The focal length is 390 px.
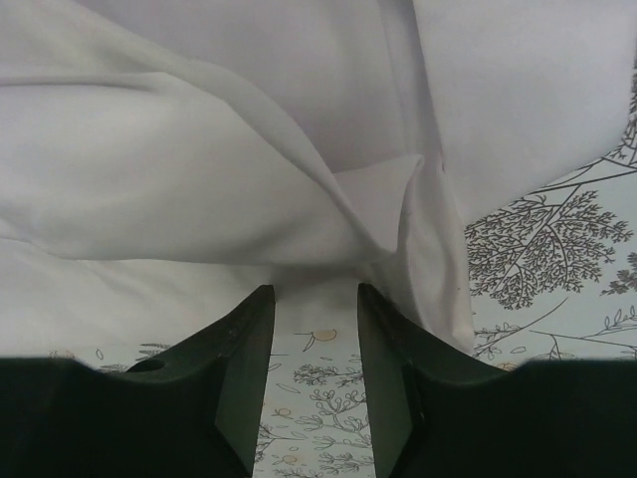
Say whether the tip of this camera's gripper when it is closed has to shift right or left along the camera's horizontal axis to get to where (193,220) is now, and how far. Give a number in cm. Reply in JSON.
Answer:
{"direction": "left", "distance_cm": 4.1}

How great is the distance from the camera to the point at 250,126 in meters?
0.12

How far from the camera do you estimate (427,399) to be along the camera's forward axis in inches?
2.11

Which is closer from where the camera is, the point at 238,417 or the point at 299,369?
the point at 238,417

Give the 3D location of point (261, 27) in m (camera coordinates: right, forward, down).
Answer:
(-0.016, 0.107, -0.060)

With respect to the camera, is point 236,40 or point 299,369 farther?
point 299,369

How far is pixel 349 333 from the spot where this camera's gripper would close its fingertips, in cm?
4.1

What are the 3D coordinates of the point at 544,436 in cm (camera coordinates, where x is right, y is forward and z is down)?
(1.9, 3.2, 1.6)

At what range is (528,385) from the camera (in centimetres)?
3.4

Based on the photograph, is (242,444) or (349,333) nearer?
(242,444)

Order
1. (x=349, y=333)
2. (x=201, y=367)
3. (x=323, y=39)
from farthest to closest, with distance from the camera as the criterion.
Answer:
(x=349, y=333), (x=323, y=39), (x=201, y=367)

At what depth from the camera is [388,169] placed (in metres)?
0.13

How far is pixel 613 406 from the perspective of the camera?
0.102 ft

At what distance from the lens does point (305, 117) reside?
0.400ft

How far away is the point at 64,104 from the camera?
0.12 m

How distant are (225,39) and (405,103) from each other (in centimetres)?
5.5

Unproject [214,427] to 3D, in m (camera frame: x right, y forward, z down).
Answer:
(-0.018, 0.066, 0.031)

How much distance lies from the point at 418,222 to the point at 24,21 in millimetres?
133

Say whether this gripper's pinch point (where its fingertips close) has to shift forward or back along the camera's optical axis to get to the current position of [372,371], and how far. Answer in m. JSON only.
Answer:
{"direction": "back", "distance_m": 0.041}

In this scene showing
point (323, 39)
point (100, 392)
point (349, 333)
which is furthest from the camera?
point (349, 333)

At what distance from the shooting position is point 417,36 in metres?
0.11

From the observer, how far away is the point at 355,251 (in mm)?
141

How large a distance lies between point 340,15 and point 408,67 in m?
0.02

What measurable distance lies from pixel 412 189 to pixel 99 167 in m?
0.10

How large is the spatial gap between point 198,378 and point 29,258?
0.14m

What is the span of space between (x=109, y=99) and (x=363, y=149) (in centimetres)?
8.0

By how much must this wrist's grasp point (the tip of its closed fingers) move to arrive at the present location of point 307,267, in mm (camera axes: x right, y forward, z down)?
(-3, 1, -10)
